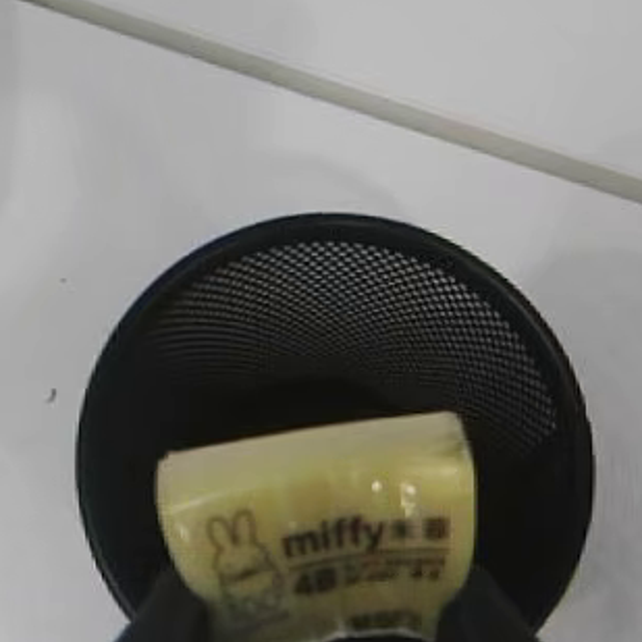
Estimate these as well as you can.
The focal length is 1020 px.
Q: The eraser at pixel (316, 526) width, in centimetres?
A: 3.2
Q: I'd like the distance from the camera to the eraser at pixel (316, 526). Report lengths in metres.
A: 0.104
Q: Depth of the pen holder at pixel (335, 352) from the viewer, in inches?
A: 9.4
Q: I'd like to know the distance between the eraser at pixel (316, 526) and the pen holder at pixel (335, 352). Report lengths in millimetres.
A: 135
